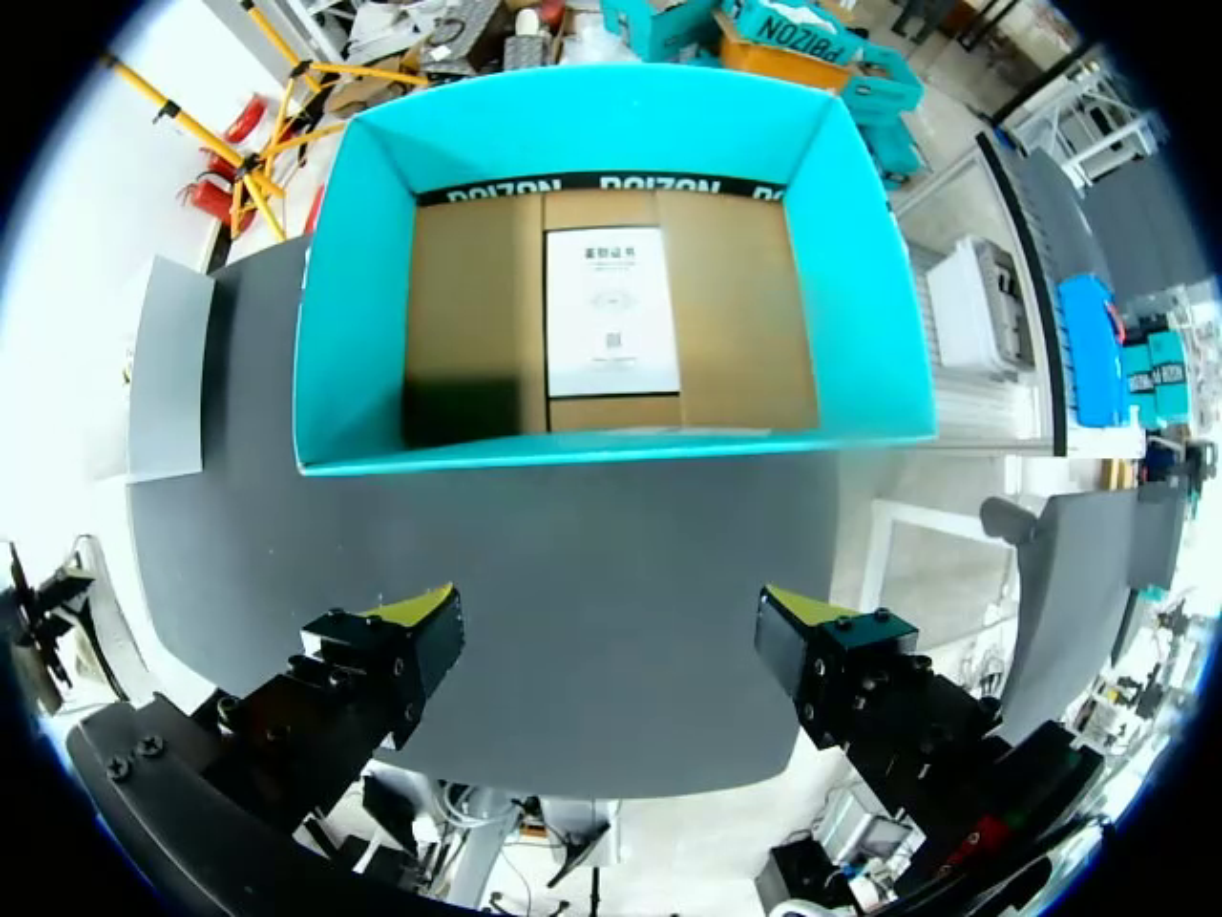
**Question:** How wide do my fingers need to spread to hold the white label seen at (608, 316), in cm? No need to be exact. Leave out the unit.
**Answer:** 11

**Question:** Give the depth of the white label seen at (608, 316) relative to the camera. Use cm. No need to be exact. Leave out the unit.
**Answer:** 35

